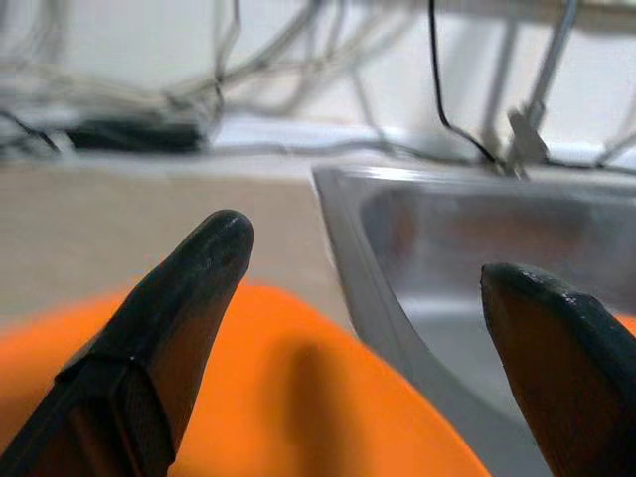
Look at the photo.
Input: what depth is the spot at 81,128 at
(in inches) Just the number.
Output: 16.8
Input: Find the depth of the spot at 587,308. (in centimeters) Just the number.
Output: 7.1
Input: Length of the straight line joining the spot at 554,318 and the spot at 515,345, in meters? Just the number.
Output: 0.016
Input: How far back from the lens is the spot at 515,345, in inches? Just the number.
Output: 3.4
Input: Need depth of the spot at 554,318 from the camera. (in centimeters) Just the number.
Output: 7.4
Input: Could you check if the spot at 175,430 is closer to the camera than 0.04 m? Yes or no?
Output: no
